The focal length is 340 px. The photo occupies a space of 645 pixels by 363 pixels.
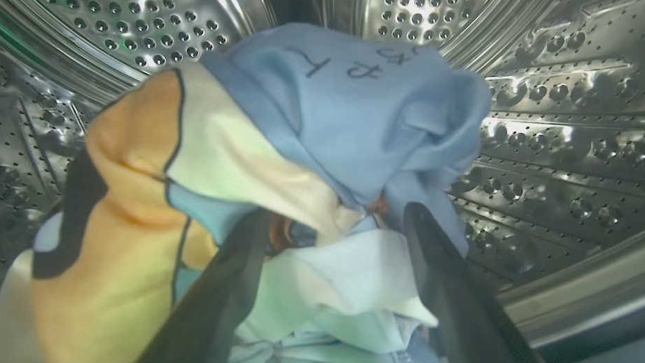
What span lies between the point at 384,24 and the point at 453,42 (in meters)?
0.078

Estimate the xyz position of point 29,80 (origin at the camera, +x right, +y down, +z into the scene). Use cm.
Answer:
(-22.2, -7.7, 26.7)

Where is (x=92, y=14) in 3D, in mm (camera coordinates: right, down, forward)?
(-191, -140, 291)

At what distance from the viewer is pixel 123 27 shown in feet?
0.989

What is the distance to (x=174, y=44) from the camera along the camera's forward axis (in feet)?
1.035

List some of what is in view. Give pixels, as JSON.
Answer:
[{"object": "clothes", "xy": [333, 112]}]

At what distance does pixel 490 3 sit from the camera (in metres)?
0.289

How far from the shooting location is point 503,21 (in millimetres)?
292

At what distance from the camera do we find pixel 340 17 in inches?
10.91

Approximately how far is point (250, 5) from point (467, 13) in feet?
0.623

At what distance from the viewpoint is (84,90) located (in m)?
0.296

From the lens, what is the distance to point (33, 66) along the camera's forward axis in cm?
27.1

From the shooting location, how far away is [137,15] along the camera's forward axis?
0.296m
